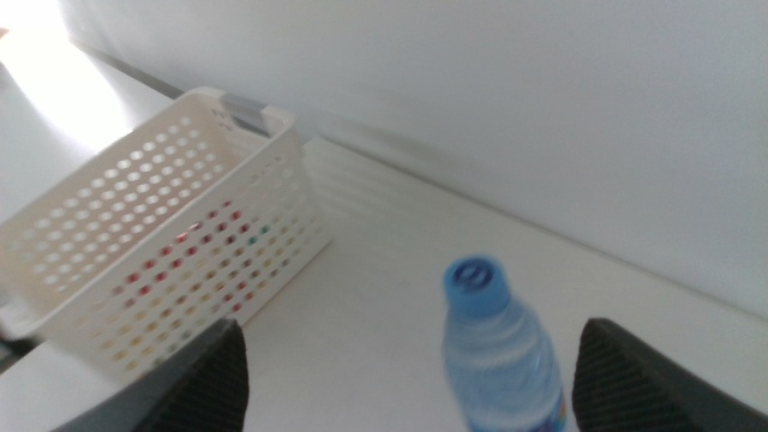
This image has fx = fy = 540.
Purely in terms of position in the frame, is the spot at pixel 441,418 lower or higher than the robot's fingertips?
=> Lower
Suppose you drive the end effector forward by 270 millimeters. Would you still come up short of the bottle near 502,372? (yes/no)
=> No
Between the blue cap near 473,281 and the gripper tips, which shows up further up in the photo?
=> The blue cap near 473,281
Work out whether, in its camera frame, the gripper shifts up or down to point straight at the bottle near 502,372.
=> Down
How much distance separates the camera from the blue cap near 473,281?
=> Around 281 millimeters
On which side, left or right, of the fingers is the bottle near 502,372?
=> Right
